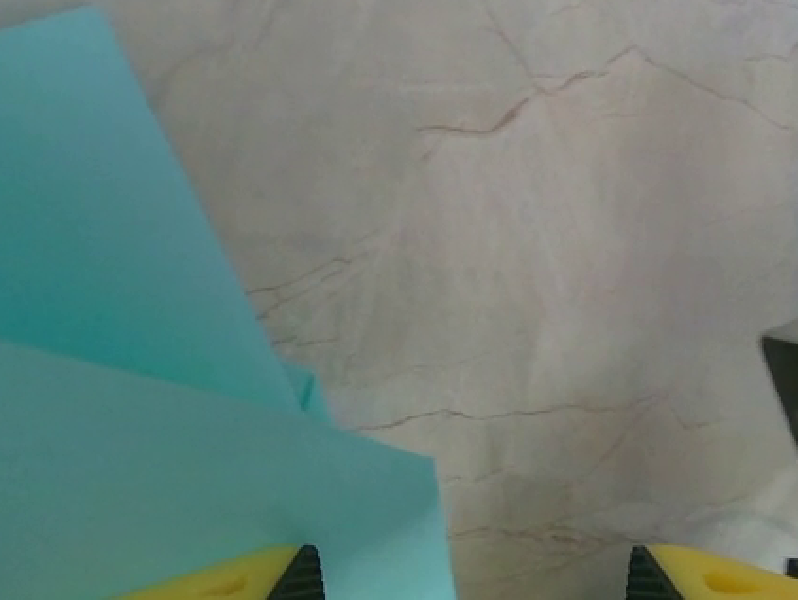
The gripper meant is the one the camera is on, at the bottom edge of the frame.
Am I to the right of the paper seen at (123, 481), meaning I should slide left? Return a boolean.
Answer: true
